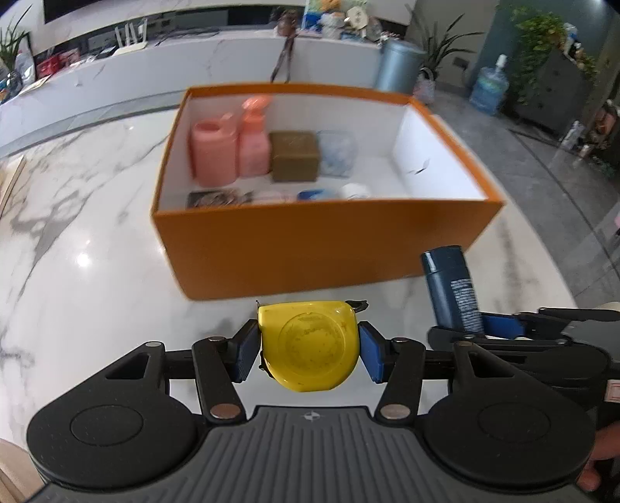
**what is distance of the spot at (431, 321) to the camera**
about 0.274 m

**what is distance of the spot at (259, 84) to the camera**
about 0.287 m

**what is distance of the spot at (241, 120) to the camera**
about 0.313 m

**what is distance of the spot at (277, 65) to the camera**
about 1.363 m

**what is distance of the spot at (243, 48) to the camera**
about 1.227 m

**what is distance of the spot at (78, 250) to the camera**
about 0.257 m

